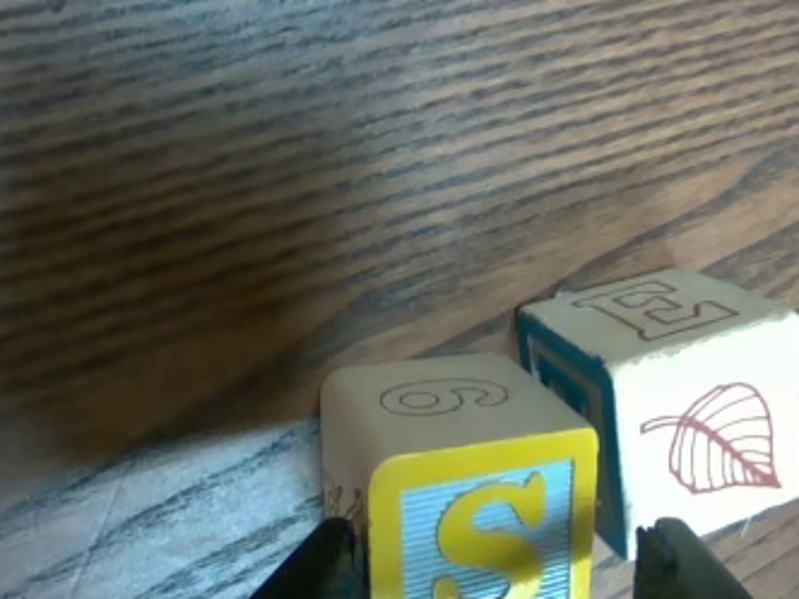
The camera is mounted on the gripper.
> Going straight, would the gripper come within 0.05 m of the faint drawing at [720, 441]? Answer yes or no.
yes
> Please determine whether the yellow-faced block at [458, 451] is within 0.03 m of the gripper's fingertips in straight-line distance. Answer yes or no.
yes
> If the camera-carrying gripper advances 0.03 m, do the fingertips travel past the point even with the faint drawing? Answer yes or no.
yes
